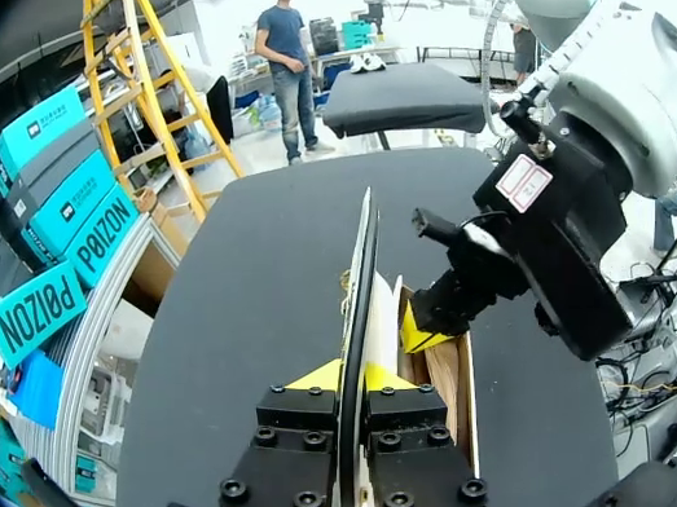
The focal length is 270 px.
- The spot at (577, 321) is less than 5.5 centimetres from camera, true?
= no
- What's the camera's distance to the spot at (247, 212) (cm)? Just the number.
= 59.8
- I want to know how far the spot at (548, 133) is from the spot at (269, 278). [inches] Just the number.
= 16.4
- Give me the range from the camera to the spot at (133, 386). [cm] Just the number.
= 33.6
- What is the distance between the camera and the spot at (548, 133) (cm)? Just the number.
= 10.1
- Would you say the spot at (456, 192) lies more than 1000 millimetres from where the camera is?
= no
